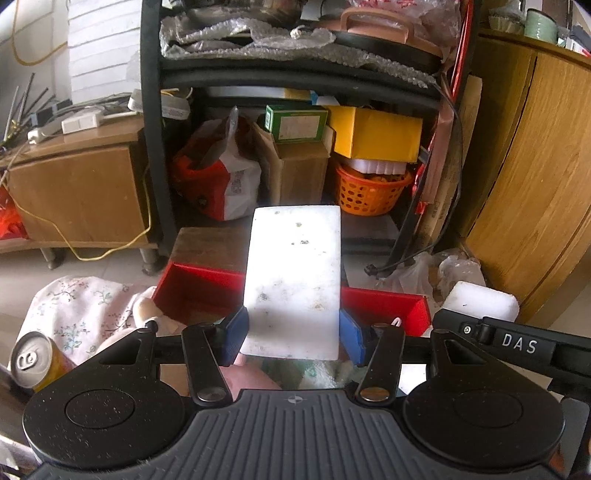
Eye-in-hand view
1. closer one? the flat white foam block at (296, 277) / the flowered cloth at (78, 307)
The flat white foam block, it seems.
2. Range to pixel (524, 285)? I need it in cm. No need to be exact.
Estimated at 48 cm.
3. Would pixel (280, 343) be farther from the viewpoint than the red box at (384, 308)?
no
4. Say which is more distant from the camera: pixel (78, 235) or pixel (453, 122).
Pixel (78, 235) is further.
5. Which lies at a shorter distance from the camera: pixel (185, 308) or the black shelf at (155, 148)?
pixel (185, 308)
6. What distance separates pixel (335, 150) from the camera? I need it in cm. No need to be exact.
It's 60 cm away.
7. At what distance from the camera does pixel (101, 178) appear? I need it in cm. No need to be exact.
Somewhere near 45 cm.
8. I'm wondering how far the flowered cloth at (78, 307) is from the flat white foam block at (296, 277). I need it in cm. No need to be exact.
About 32 cm.
